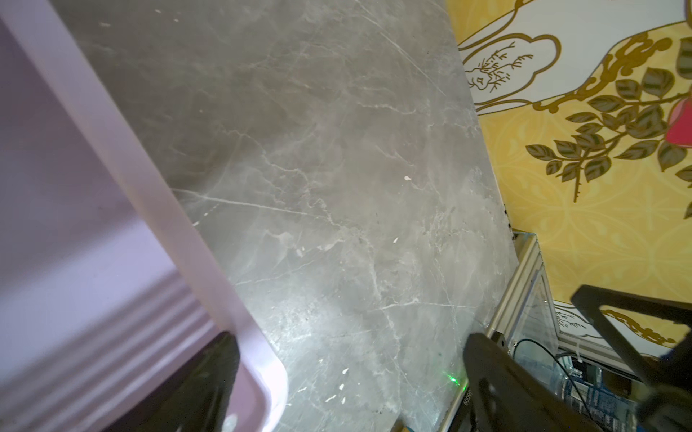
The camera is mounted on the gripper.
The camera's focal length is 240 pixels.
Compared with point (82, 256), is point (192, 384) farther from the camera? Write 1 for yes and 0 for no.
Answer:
0
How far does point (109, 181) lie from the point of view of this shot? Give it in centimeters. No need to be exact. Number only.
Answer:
13
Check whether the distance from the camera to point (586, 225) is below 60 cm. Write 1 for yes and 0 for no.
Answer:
1
